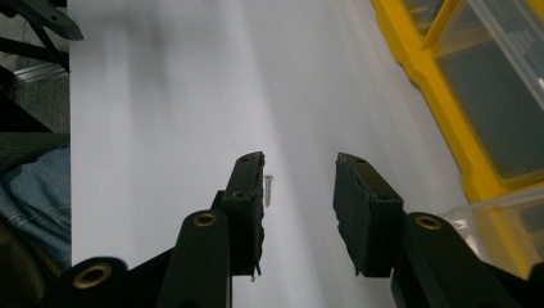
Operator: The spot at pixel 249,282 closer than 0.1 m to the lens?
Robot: no
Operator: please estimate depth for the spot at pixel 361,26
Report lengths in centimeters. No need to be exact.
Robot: 27
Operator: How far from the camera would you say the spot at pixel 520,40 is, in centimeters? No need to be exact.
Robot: 13
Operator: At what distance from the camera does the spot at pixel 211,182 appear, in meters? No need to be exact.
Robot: 0.23
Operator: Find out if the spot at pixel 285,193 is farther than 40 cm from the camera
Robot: no
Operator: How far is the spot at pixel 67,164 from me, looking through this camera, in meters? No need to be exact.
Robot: 0.36
